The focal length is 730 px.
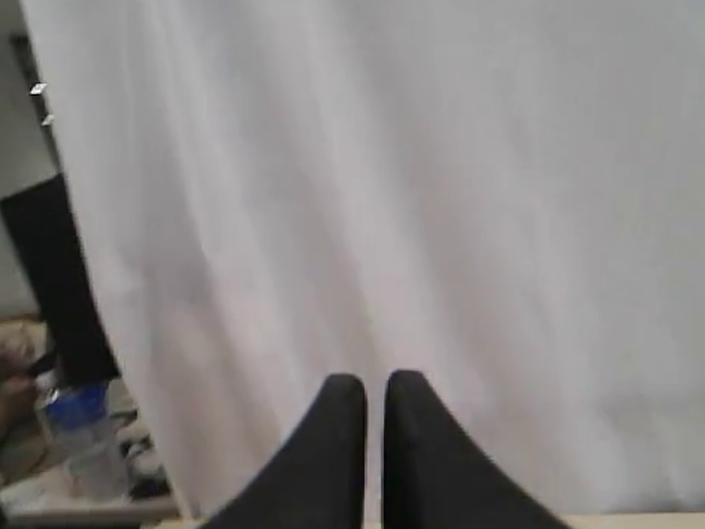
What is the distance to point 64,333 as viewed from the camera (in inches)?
51.72

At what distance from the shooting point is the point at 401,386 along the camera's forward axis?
110mm

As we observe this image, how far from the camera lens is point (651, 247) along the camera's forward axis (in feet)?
2.132

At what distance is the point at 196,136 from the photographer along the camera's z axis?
30.31 inches

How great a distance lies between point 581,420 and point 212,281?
0.419 meters

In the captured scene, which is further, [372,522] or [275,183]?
[372,522]

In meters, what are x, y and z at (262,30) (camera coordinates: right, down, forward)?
(-0.089, -0.231, 0.726)

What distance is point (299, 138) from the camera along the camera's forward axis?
0.743 metres

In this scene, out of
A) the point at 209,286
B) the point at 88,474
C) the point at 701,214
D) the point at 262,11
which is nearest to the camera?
the point at 701,214

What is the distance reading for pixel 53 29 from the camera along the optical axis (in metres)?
0.802

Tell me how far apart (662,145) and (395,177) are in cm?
24.3

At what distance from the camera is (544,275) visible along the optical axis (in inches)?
27.71

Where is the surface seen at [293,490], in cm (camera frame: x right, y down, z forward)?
(-0.6, 2.4, 7.9)

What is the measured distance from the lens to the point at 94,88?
2.642ft

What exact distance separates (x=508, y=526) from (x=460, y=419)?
748 mm

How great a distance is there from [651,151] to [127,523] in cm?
98.2

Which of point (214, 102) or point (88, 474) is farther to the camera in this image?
point (88, 474)

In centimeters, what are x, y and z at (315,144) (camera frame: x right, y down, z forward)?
(-3.7, -12.2, 74.1)

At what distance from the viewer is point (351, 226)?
2.479 ft

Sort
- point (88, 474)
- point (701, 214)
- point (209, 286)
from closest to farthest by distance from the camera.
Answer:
point (701, 214), point (209, 286), point (88, 474)

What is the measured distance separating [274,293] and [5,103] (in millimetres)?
3274

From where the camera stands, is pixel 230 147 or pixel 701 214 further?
pixel 230 147

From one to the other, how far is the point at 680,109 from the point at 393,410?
1.924ft
